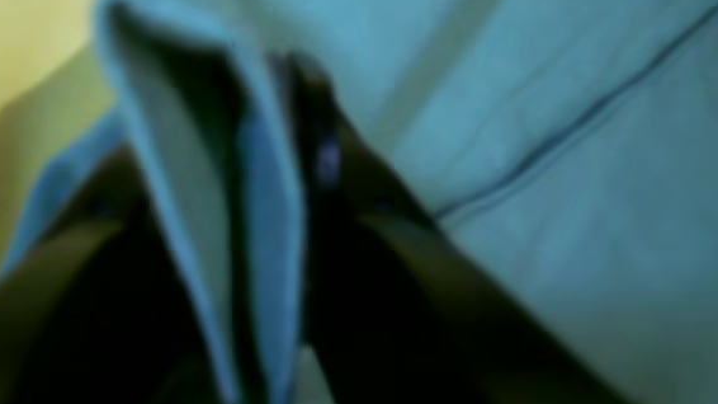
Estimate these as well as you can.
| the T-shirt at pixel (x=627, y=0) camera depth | 21.9 cm. |
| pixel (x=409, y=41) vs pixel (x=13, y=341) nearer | Pixel (x=13, y=341). |
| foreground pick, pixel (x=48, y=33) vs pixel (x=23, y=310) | Pixel (x=23, y=310). |
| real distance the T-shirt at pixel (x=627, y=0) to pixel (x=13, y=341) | 20.6 cm. |
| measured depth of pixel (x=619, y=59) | 21.6 cm. |
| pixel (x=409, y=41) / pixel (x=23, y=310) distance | 12.8 cm. |
